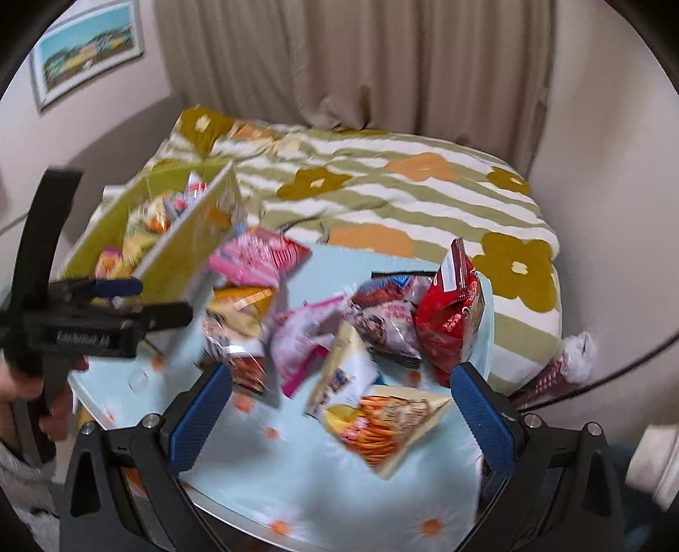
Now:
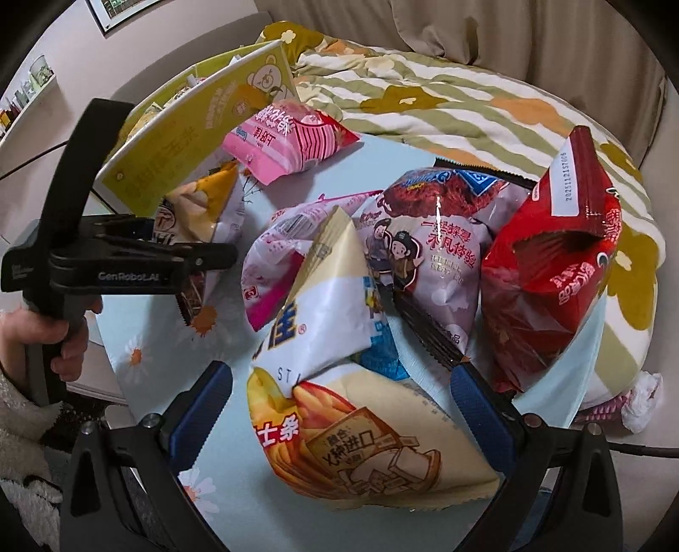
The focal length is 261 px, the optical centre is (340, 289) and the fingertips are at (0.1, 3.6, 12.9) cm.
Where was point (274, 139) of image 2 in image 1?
[261, 264]
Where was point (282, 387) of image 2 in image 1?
[353, 404]
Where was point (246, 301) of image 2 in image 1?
[282, 380]
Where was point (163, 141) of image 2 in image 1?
[167, 264]
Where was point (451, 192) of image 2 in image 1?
[389, 291]
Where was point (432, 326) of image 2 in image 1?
[399, 354]
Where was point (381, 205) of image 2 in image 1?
[352, 305]
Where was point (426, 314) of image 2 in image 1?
[394, 350]
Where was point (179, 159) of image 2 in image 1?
[177, 279]
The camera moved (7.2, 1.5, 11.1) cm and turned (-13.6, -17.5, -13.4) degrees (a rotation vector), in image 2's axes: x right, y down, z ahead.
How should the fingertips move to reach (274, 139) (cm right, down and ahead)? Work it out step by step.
Match in image 1: (261, 264)
Lens distortion: too large to triangulate
Depth by eye ≈ 19.3 cm
Right of the camera ≈ -5.7 cm
Down from the camera ≈ -13.0 cm
Offset = (right, down, depth) - fingertips = (-5.7, -13.0, 19.3) - (0.1, 3.6, 12.9) = (-5.8, -16.6, 6.4) cm
Would the fingertips close on that exact spot? no
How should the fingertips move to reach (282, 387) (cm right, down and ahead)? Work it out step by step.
Match in image 1: (353, 404)
Lens distortion: small
Corrected for the turn = (353, 404) rotated by (13.6, 17.5, 13.4) degrees = (412, 349)
Shift in x = 412 - 282 = 130 px
Pixels from centre = 412 - 340 = 72 px
Depth = (focal length · move right - pixels from centre · move ahead) / shift = (261 · 7.2 - 72 · 11.1) / 130 = (1879.2 - 799.2) / 130 = 1080 / 130 = 8.3 cm
Right of the camera ≈ -2.0 cm
Down from the camera ≈ 3.3 cm
Offset = (right, down, depth) - fingertips = (-2.0, 3.3, 8.3) - (0.1, 3.6, 12.9) = (-2.1, -0.3, -4.6) cm
Would the fingertips close on that exact spot? maybe
